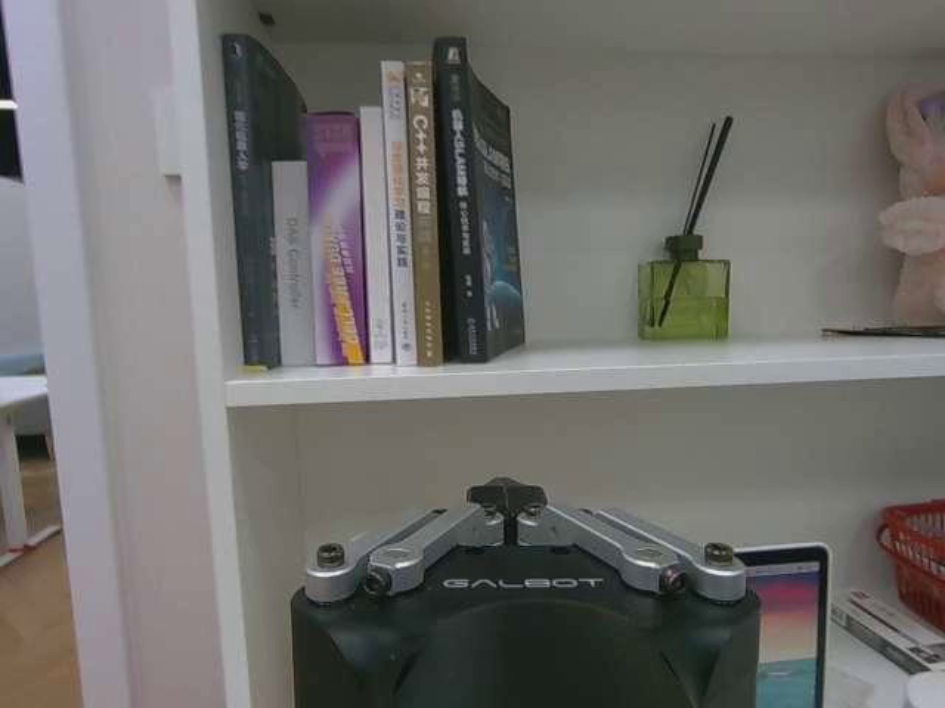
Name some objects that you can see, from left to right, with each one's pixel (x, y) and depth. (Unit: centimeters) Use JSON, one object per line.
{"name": "white table", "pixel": [15, 391], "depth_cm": 294.2}
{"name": "black book", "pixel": [266, 109], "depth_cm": 45.9}
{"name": "white book", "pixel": [288, 177], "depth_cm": 47.1}
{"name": "purple book", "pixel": [332, 137], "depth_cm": 45.8}
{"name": "white book", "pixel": [374, 171], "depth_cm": 46.3}
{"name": "white book", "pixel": [392, 73], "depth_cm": 44.1}
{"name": "brown book", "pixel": [420, 99], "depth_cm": 43.9}
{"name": "black book", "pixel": [480, 254], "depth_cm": 47.4}
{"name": "green glass reed diffuser", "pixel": [684, 295], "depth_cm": 64.7}
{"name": "tablet", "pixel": [790, 583], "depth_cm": 41.8}
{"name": "white book", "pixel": [914, 646], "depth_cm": 60.4}

